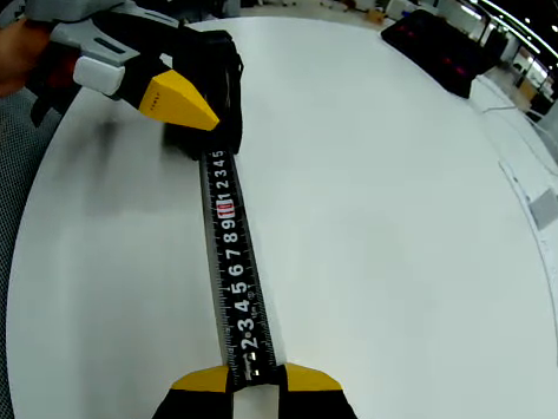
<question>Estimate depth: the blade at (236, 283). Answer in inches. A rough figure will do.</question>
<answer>about 5 inches</answer>
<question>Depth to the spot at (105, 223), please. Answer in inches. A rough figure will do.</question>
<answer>about 6 inches</answer>
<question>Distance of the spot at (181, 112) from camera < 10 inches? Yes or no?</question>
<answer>yes</answer>
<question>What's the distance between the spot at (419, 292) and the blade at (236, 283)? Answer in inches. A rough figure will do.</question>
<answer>about 5 inches</answer>
